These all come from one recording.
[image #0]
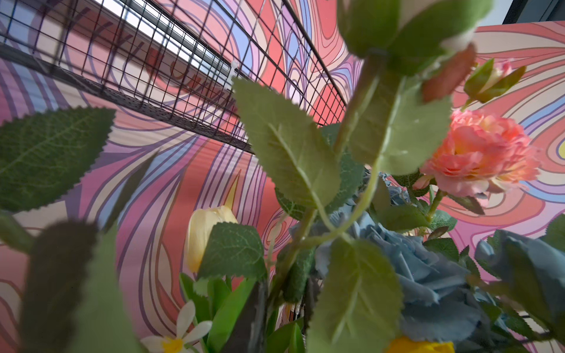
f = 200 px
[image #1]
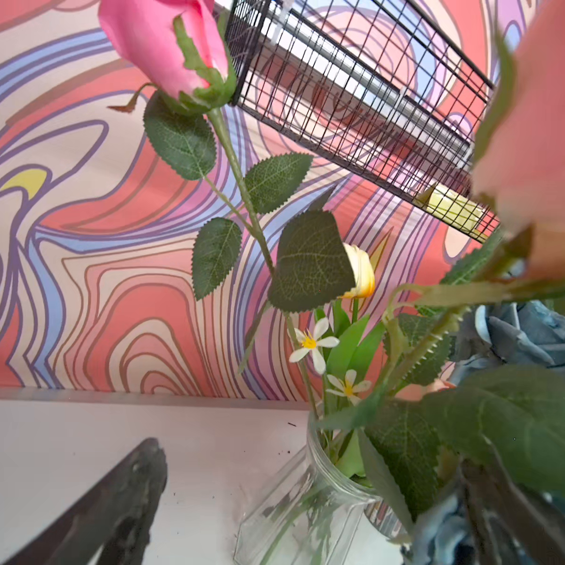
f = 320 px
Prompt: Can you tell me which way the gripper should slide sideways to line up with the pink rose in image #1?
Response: Left

